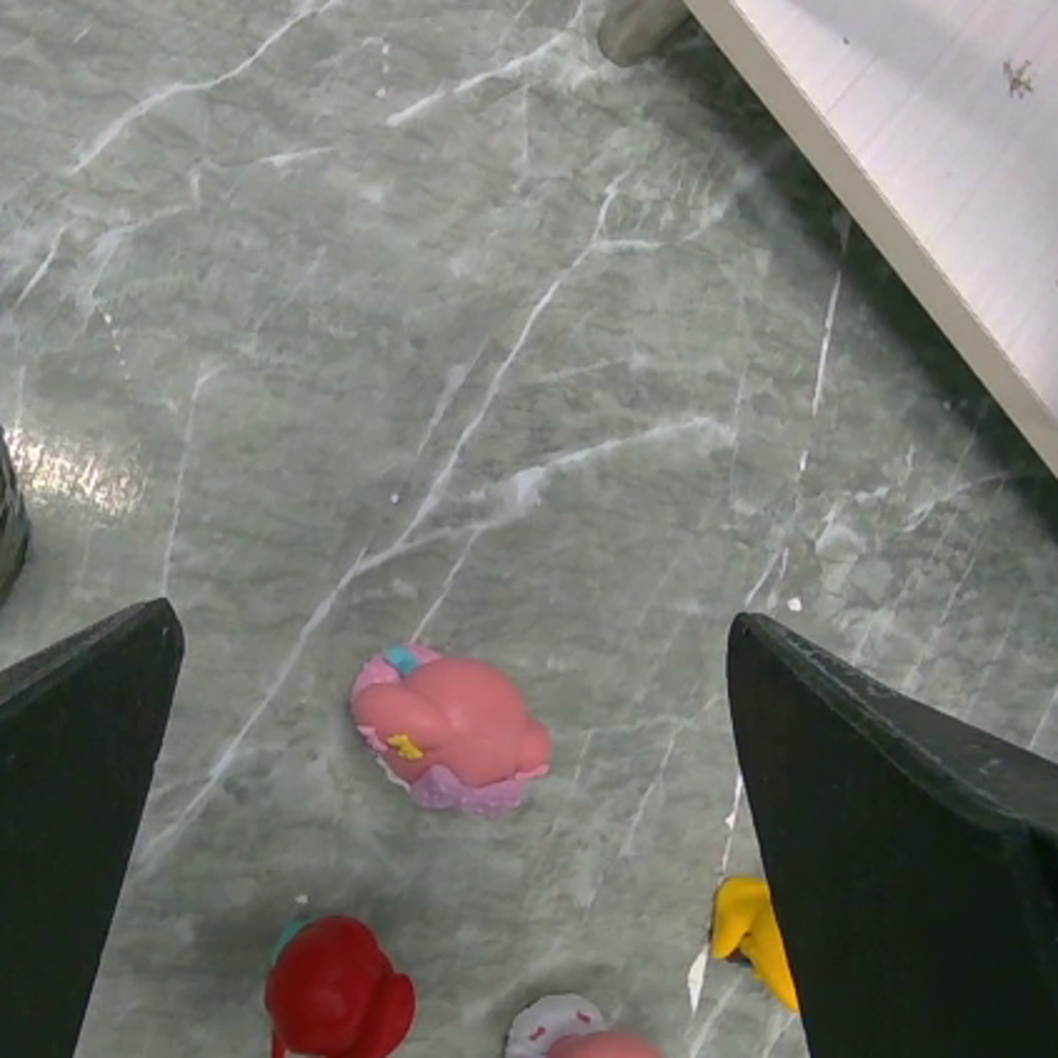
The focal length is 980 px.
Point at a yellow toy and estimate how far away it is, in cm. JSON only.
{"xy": [744, 906], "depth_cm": 34.1}
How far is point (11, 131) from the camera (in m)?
0.281
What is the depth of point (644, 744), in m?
0.346
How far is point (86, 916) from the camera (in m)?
0.118
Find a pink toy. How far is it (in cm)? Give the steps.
Position in the image: (448, 726)
Edges: (396, 781), (502, 675)
Size in pixels = sqrt((502 - 396)^2 + (781 - 675)^2) = 150 px
Real size ≈ 4.1 cm
Distance = focal length * real size / size in pixels = 980 * 4.1 / 150 = 26.8 cm
